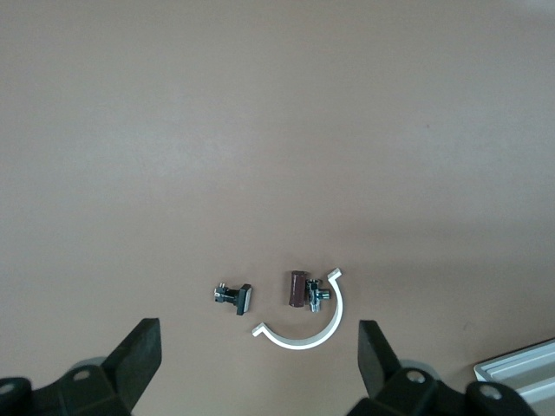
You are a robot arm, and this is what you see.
### Which one is closer up, the point at (521, 380) or the point at (495, 402)?
The point at (495, 402) is in front.

### Estimate depth: the point at (83, 382). I need it in mm.
The depth is 101 mm.

### Could you check which is nearer to the camera, the point at (292, 139) or the point at (126, 379)?
The point at (126, 379) is closer to the camera.

### The point at (396, 74) from the point at (83, 382), distance, in mm?
~633 mm

### Let me know the depth of the point at (396, 74). I need it in mm.
593 mm from the camera.

### Depth of the point at (423, 32) from the viewer, in mm?
That's 587 mm.

